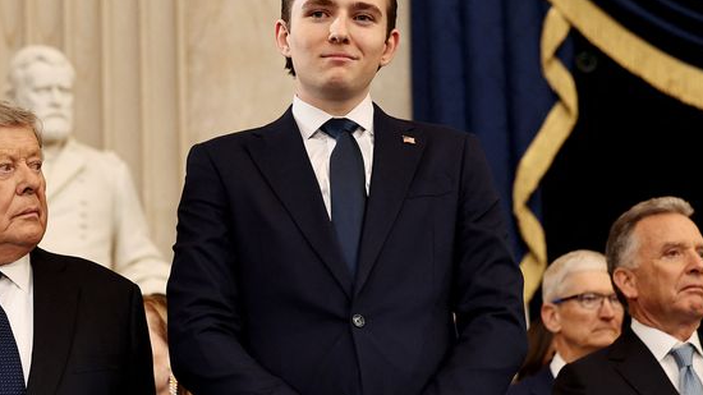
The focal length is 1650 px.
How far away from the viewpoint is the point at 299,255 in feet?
10.4

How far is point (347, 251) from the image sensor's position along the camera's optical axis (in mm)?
3206

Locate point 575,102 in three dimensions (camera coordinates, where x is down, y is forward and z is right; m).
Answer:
(-0.38, 6.66, 0.91)

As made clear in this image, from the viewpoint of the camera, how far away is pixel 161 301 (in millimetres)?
4889

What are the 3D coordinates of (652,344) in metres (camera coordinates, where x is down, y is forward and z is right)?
(0.38, 4.26, 0.78)

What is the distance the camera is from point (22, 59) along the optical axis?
575cm

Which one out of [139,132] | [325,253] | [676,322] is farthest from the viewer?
[139,132]

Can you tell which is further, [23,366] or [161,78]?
[161,78]

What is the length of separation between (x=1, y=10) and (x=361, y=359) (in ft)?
12.7

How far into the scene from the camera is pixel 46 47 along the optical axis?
5.78 metres

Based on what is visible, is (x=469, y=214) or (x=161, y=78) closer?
(x=469, y=214)

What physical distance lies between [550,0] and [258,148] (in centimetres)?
356

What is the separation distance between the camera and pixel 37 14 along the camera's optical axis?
654cm

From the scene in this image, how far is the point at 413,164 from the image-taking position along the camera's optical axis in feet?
10.9

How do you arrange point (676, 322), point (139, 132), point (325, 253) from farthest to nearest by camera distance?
point (139, 132)
point (676, 322)
point (325, 253)

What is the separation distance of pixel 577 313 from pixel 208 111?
6.50ft

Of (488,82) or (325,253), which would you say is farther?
(488,82)

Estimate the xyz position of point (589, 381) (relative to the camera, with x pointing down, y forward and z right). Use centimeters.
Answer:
(46, 414, 60)

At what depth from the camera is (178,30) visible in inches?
260

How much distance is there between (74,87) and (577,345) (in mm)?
2353

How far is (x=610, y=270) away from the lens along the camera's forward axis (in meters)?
4.48

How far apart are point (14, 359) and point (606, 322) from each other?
8.60 ft

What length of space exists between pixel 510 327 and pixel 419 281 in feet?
0.65
